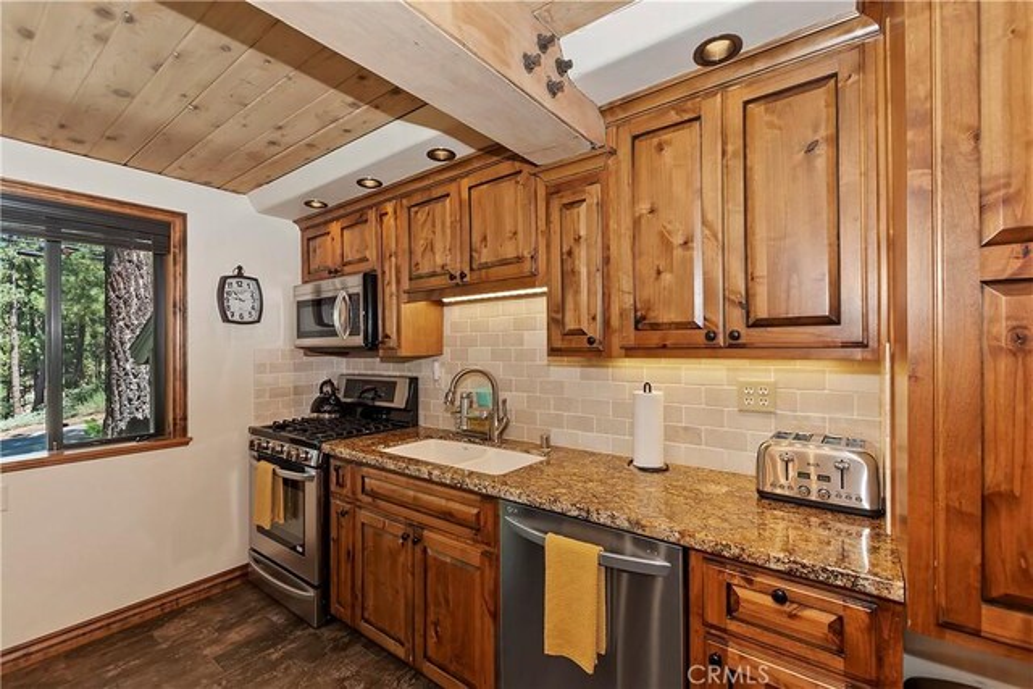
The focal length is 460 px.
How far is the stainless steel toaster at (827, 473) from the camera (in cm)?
135.8
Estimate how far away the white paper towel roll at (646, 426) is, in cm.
178.5
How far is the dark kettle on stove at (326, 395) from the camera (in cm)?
313.1
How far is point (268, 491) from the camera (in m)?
2.568
